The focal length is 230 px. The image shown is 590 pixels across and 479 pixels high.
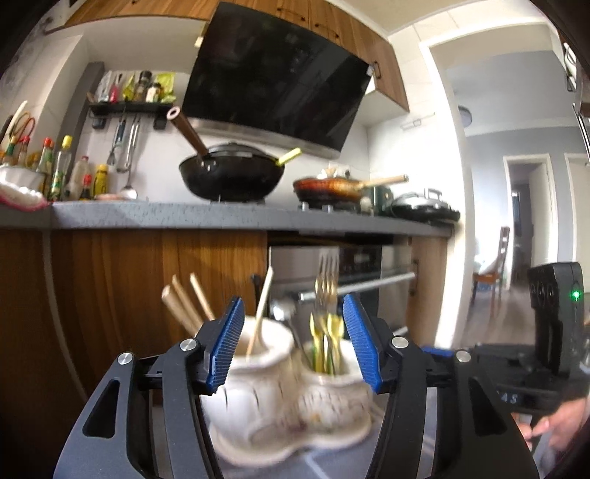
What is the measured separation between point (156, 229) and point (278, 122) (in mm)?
859

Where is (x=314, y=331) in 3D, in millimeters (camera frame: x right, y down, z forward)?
(20, 94, 230)

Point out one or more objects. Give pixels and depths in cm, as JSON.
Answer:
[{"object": "white ceramic twin-pot holder", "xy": [258, 398], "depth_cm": 13.9}]

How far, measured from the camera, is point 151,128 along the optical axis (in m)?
0.749

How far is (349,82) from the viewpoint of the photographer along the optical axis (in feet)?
3.140

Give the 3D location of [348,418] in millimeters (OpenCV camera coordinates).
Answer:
(49, 162, 161)

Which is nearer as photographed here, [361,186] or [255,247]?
[255,247]

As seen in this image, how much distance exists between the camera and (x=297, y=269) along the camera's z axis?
51.6 cm

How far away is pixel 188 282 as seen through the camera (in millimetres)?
387

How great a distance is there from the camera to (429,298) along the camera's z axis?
3.015 feet

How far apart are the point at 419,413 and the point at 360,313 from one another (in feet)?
0.198

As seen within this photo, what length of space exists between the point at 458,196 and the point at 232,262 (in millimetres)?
1127

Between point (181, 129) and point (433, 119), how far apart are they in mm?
1294

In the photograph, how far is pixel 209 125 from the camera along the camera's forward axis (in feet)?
2.776

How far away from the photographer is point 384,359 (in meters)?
0.074

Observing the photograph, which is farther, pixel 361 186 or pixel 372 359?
pixel 361 186

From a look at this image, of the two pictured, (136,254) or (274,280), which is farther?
(274,280)

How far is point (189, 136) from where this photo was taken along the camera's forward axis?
429 millimetres
